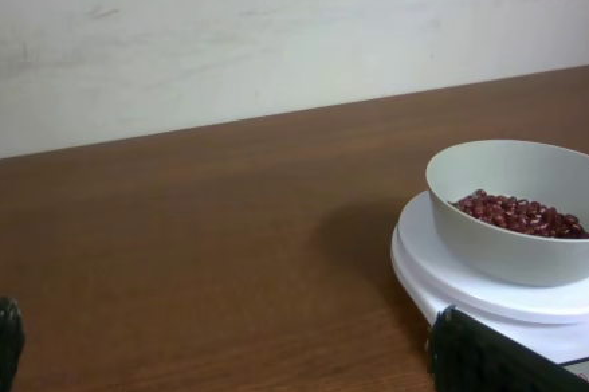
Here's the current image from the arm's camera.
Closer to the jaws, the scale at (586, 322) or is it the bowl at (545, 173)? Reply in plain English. The answer is the scale.
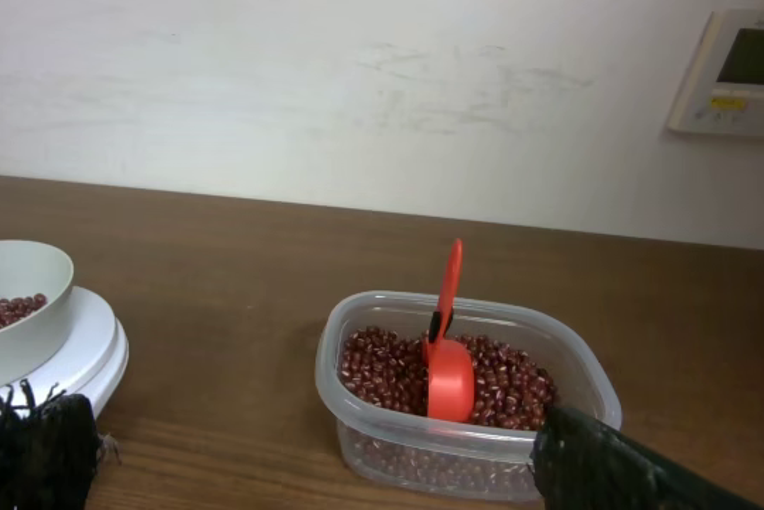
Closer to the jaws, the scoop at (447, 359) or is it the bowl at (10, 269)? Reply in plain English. The answer is the scoop.
